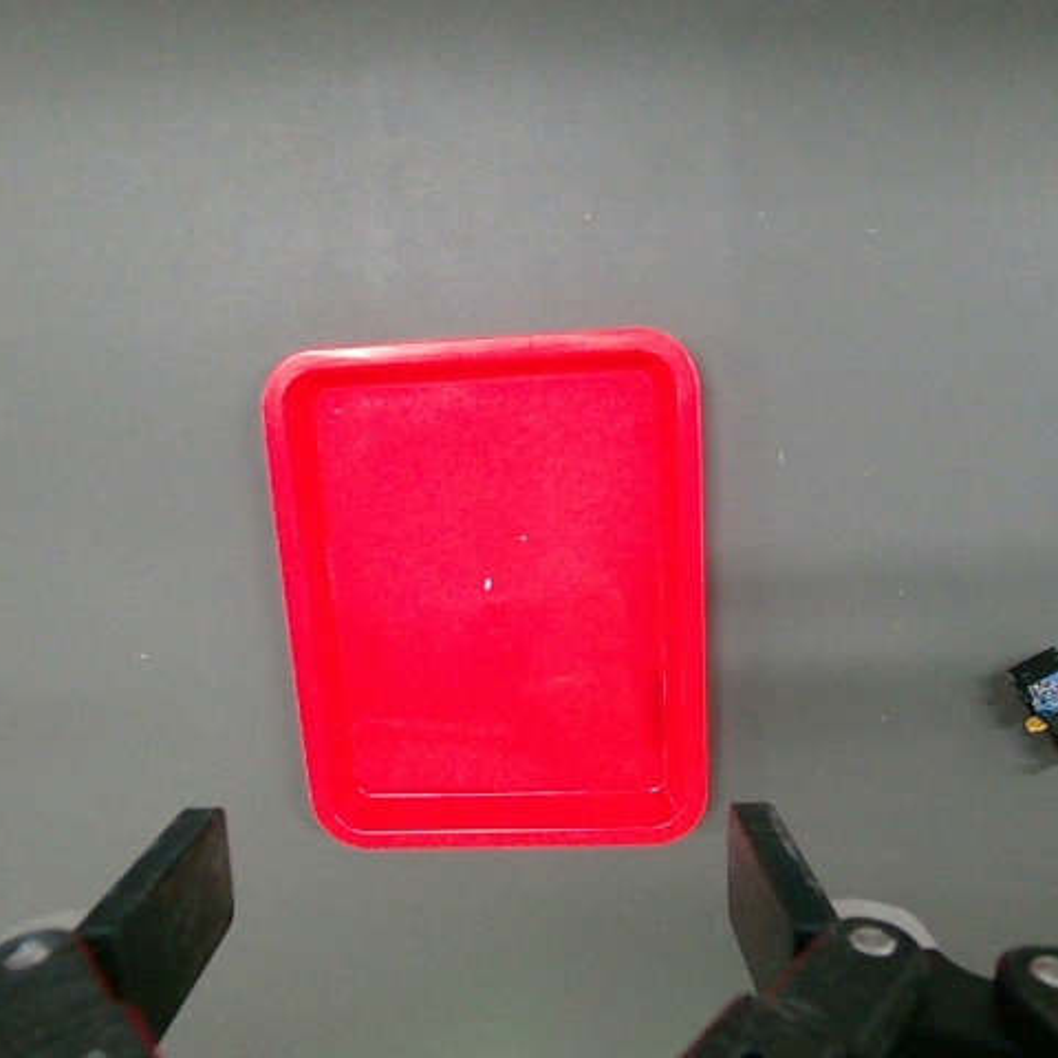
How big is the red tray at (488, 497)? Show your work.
Actual span ≈ 33.2 cm
Edge pixels: (478, 340), (507, 844)
Span in pixels = √((507 − 478)² + (844 − 340)²) = 505 px
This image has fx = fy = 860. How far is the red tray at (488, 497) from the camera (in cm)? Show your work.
Distance from the camera = focal length × actual span / span in pixels = 860 × 33.2 / 505 = 56.5 cm
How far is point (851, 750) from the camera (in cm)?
57.1
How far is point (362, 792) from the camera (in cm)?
59.6
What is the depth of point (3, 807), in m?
0.63
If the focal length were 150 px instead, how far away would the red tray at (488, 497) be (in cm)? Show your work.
Distance from the camera = focal length × actual span / span in pixels = 150 × 33.2 / 505 = 9.9 cm
